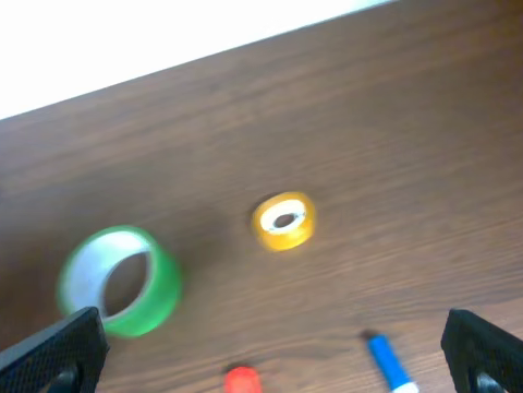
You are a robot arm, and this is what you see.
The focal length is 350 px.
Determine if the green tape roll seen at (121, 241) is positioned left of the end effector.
Yes
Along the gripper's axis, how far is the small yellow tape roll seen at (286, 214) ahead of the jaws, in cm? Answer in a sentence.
In the pointing direction, the distance still to close between the jaws and the small yellow tape roll seen at (286, 214) is 24.8 centimeters.
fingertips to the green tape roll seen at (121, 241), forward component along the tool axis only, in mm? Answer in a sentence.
Only counting the approach direction, the green tape roll seen at (121, 241) is forward of the fingertip plane by 216 millimeters.
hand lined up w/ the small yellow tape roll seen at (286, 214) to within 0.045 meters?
No
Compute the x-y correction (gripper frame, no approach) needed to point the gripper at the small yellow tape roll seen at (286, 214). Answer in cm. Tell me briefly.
Move 0.8 centimeters right and 9.6 centimeters down.
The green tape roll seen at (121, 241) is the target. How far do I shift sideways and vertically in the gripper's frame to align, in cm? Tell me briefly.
It's 15.0 centimeters left and 11.0 centimeters down.
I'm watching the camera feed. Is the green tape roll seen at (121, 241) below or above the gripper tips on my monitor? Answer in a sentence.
The green tape roll seen at (121, 241) appears above the gripper tips in the picture.
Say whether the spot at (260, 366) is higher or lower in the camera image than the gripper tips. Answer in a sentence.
In the camera image, the spot at (260, 366) appears lower than the gripper tips.
